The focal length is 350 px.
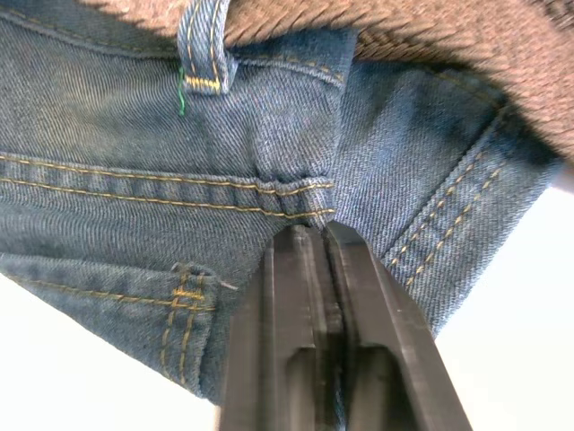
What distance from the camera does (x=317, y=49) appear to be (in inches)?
3.73

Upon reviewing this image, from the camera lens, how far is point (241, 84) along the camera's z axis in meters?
0.097

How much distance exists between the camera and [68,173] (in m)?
0.108

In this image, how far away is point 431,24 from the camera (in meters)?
0.087

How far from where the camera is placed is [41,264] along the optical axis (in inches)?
4.10

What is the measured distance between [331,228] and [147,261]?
2.15 inches

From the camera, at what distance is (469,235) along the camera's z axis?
0.318 ft

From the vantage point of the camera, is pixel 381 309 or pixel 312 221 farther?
pixel 312 221

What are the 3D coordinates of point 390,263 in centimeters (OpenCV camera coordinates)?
(3.0, 1.4, 9.8)

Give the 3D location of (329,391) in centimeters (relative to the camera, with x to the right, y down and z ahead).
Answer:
(0.8, 3.2, 6.2)

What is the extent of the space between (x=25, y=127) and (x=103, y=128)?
0.027 m

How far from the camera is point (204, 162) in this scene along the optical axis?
0.101 m

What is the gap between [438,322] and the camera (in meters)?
0.093

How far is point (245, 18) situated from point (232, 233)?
5.7cm

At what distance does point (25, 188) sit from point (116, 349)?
5.8 cm

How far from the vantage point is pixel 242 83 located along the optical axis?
0.097m

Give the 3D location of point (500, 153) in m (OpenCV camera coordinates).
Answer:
(0.065, -0.017, 0.104)

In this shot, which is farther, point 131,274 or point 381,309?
point 131,274

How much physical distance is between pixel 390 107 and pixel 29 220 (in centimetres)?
11.6

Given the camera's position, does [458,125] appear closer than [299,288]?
No
